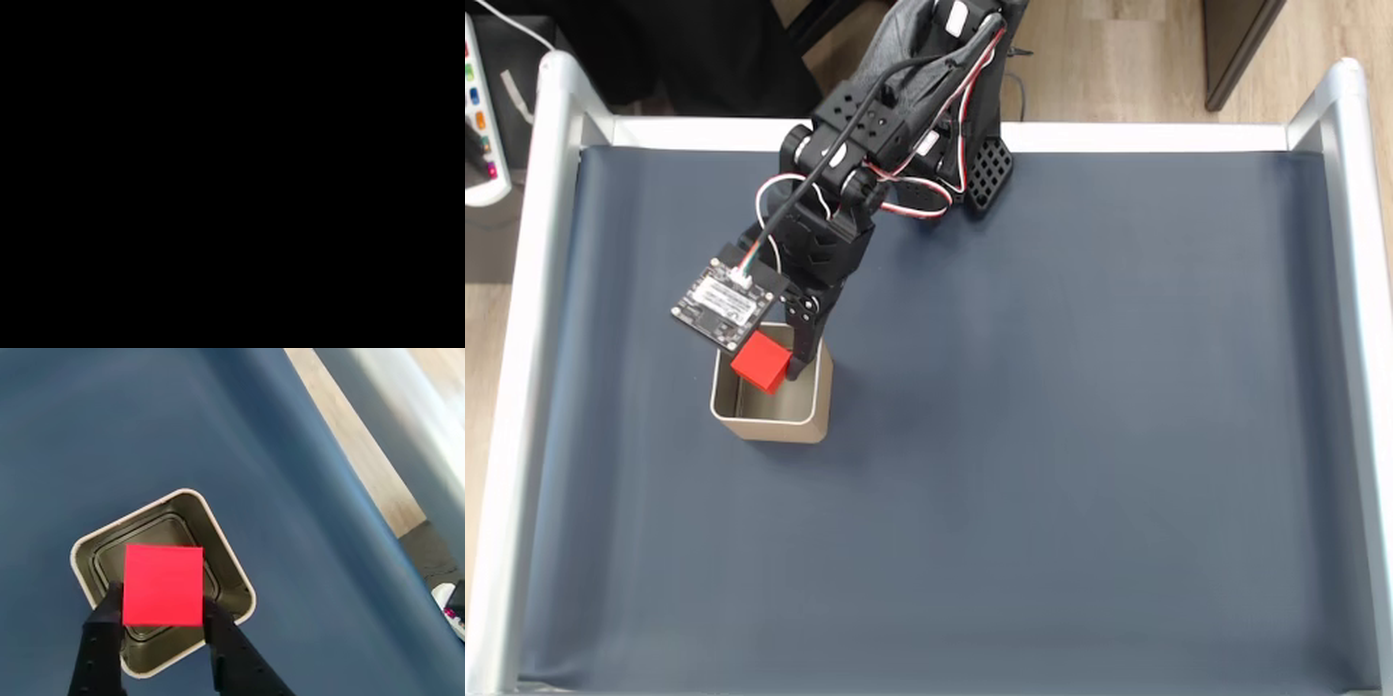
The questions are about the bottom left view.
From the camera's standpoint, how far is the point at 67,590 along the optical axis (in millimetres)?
220

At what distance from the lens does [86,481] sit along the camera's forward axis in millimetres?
231

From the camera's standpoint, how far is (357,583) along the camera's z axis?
274 mm

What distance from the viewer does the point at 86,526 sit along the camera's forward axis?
0.750ft
